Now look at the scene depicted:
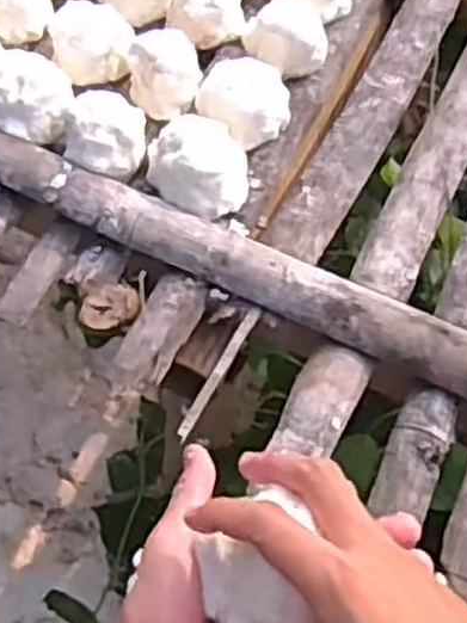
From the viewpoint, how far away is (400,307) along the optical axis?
0.66 metres

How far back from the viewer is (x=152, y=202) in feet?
2.23

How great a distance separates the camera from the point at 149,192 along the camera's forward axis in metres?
0.71

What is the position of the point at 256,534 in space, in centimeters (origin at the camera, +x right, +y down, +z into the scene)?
(0.9, 9.2, 40.1)

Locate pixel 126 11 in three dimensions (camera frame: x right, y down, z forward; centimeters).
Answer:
(-9.8, -27.3, 77.8)

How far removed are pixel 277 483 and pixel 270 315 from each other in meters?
0.23

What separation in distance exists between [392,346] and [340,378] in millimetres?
43

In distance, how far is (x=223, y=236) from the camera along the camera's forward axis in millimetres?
673

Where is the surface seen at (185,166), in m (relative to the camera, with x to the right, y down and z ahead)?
(-0.037, -0.111, 0.670)

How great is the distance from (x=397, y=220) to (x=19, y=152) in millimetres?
304

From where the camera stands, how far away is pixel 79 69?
0.73 metres

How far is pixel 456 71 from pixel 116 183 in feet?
1.09

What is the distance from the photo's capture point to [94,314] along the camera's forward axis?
25.60 inches

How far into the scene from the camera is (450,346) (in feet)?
2.11

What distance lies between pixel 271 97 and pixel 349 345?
21.7 centimetres

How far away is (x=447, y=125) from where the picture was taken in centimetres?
75.2

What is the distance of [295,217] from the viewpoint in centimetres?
70.5
